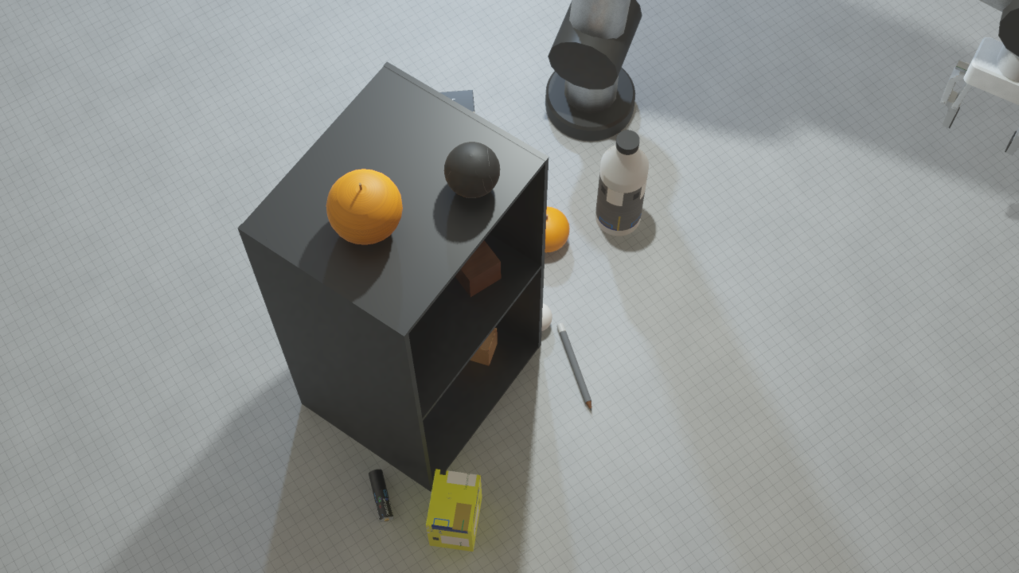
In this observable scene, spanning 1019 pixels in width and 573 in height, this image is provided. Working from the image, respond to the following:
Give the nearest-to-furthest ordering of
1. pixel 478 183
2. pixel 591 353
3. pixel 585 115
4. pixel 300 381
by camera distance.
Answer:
pixel 478 183, pixel 300 381, pixel 591 353, pixel 585 115

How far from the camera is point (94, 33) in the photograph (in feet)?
6.915

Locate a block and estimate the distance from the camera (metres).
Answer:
(479,270), 1.605 metres

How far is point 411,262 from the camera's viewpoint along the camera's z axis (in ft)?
4.576

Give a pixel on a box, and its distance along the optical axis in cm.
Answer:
(454, 510), 168.1 cm

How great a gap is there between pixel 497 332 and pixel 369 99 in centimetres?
48.9

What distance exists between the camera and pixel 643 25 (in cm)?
211.0

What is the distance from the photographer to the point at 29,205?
1.973 metres

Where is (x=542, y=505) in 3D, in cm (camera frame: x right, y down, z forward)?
(4.2, 27.8, 177.4)

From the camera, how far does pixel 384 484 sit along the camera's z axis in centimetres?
177.2

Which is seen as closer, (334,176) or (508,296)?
(334,176)

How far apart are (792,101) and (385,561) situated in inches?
35.05

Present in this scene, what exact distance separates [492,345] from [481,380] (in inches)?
2.00

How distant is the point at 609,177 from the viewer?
1826 millimetres

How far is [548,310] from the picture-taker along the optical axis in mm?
1859

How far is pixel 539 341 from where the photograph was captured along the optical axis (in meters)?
1.851

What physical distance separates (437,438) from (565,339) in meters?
0.218

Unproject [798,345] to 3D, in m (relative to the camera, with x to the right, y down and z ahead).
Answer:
(0.386, 0.079, 1.872)

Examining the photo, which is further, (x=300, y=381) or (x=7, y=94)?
(x=7, y=94)
